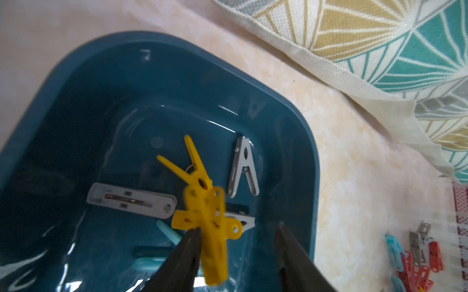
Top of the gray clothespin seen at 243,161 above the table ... 15 mm
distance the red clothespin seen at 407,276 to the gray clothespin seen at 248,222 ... 340 mm
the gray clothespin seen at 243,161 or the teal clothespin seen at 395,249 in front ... The gray clothespin
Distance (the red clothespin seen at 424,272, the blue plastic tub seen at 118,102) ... 559 mm
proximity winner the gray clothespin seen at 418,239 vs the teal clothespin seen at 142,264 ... The teal clothespin
